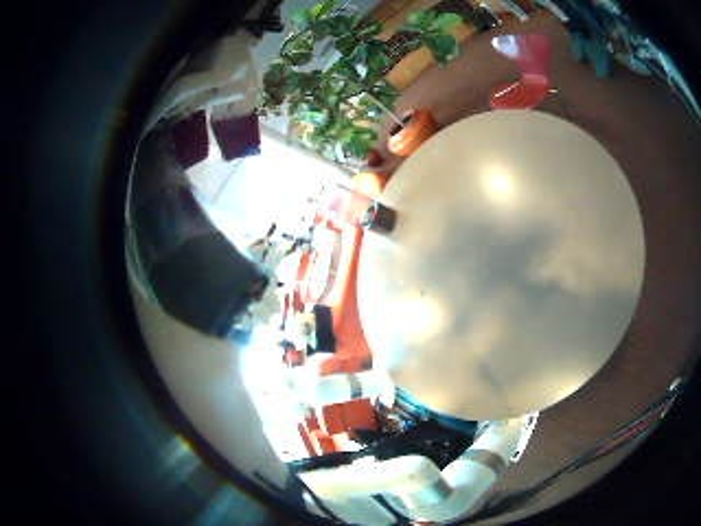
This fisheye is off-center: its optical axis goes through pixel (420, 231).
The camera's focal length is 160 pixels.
Q: Depth estimate for point (496, 286), please.
A: 29.7 cm
Q: Along the viewing direction, how far away is point (331, 239)?
A: 219.6 cm
Q: depth check: point (434, 112) vs point (353, 312), which is farther
A: point (434, 112)
Q: Roughly how far is point (496, 286) from point (353, 312) in the actual scene?
A: 107.5 cm
Q: Guess how far point (524, 279) is from the lens.
A: 26.2 cm
Q: Compare the depth of point (469, 143) and point (570, 229). Which is farther?
A: point (469, 143)
Q: need distance point (434, 112) to point (331, 239)
A: 252.1 cm
